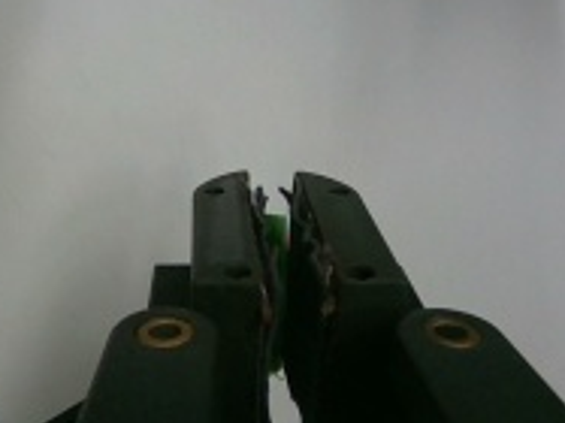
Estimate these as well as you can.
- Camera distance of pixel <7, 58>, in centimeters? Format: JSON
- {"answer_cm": 14.8}
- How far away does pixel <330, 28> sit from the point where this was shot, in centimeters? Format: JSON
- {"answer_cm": 17.7}
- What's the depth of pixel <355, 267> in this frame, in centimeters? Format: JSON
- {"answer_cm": 8.3}
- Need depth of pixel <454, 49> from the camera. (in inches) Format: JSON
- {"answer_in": 7.3}
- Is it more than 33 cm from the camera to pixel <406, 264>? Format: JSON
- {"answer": false}
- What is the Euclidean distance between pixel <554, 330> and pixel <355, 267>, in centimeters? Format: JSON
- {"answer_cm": 10.1}
